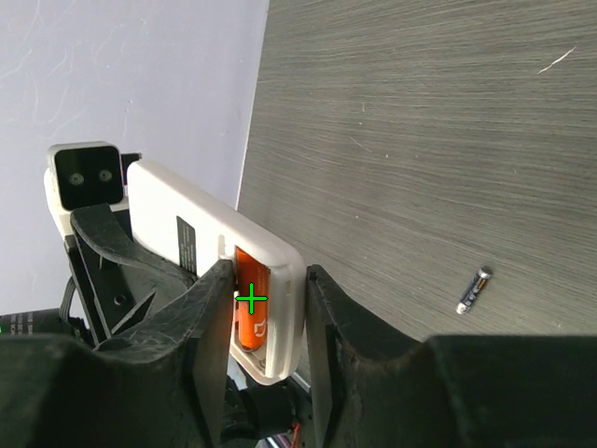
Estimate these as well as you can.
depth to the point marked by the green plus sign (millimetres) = 139
